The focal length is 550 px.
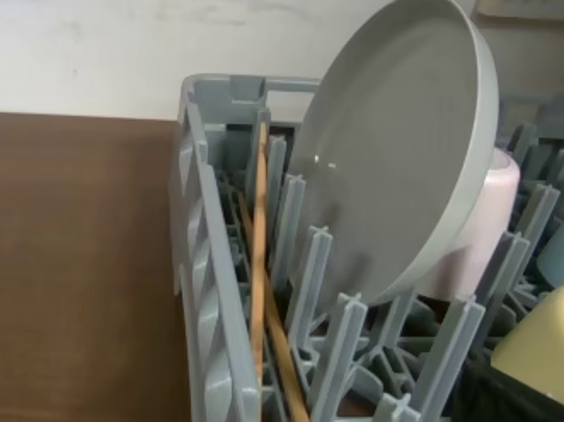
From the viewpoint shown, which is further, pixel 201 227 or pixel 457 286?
pixel 457 286

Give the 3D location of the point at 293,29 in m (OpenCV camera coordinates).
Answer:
(0.011, -0.190, 0.579)

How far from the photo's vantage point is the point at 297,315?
31.8 centimetres

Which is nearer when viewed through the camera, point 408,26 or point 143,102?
point 408,26

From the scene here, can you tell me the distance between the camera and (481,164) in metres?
0.251

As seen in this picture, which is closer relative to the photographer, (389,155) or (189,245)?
(189,245)

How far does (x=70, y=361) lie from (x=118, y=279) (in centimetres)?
7.8

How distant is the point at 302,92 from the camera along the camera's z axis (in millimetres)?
488

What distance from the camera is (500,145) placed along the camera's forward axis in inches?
20.73

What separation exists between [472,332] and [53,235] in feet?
0.959

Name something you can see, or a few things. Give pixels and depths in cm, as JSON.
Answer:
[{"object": "pink cup", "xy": [491, 222], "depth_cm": 34.8}]

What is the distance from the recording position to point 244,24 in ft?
1.858

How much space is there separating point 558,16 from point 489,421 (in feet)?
2.042

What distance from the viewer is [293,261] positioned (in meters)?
0.370

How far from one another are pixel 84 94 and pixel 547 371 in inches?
19.49

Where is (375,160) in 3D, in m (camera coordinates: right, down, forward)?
(0.055, -0.031, 0.349)

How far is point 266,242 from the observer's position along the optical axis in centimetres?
37.6

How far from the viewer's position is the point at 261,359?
0.996ft
